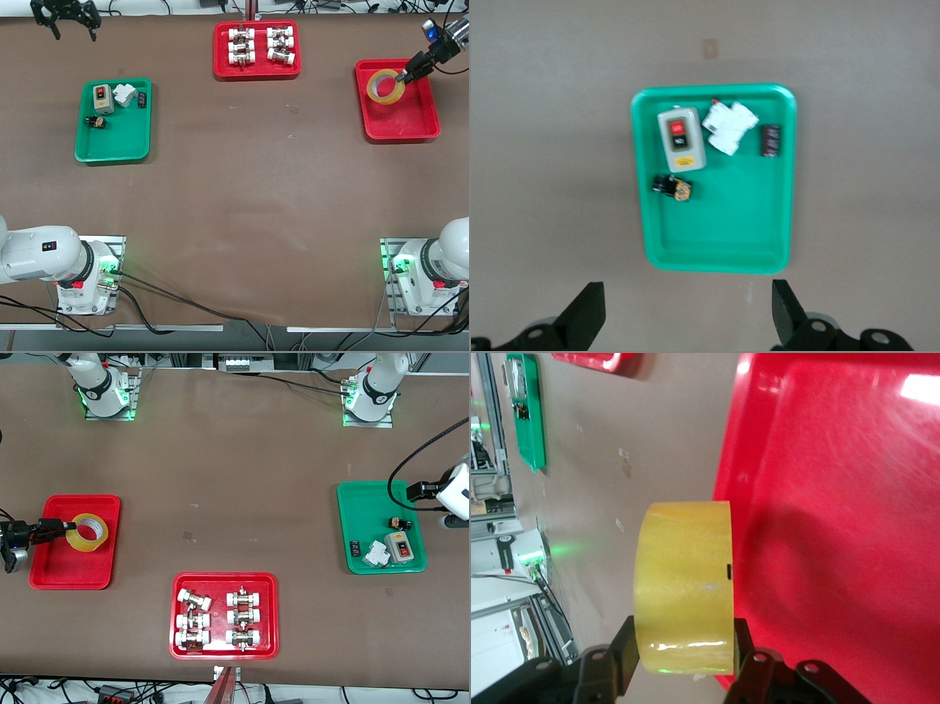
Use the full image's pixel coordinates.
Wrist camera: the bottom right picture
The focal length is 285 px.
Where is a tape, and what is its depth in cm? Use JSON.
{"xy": [684, 572], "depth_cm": 13.6}
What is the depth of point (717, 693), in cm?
36.3
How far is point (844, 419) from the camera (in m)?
0.187
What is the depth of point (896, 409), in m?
0.164
